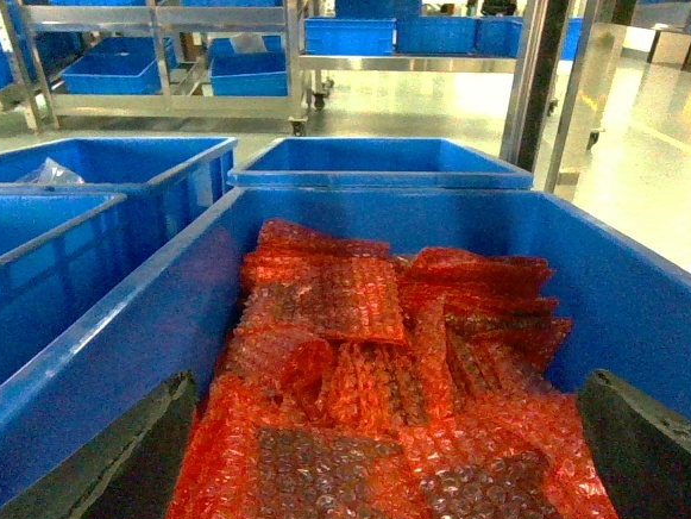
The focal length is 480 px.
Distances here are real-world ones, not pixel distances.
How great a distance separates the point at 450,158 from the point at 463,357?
583mm

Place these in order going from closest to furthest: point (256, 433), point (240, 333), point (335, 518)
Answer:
point (335, 518), point (256, 433), point (240, 333)

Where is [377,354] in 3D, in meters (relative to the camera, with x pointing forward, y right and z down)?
(0.366, 0.025, 0.073)

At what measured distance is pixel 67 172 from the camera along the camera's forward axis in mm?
788

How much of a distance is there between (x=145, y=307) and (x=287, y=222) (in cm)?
24.9

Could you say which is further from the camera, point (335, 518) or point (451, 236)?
point (451, 236)

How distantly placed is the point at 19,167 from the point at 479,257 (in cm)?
78.3

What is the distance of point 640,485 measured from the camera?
8.2 cm

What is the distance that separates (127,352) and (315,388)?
0.405ft

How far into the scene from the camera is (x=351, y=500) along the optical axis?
221mm

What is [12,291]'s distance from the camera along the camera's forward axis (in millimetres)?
338

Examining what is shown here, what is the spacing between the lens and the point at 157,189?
1.830ft

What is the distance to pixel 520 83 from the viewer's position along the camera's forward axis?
769mm

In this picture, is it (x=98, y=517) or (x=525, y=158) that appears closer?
(x=98, y=517)

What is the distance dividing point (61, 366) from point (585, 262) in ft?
1.288

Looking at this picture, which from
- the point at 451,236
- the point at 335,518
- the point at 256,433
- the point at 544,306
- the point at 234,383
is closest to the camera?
the point at 335,518

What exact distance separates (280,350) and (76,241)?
223 mm

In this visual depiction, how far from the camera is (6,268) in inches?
13.06

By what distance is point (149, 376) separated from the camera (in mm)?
275

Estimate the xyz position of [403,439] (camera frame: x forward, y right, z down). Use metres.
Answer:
(0.270, 0.033, 0.103)

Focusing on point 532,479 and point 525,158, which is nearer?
point 532,479

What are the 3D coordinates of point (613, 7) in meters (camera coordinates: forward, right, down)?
(0.675, 0.371, -0.350)

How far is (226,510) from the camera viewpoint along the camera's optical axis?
19.7 cm
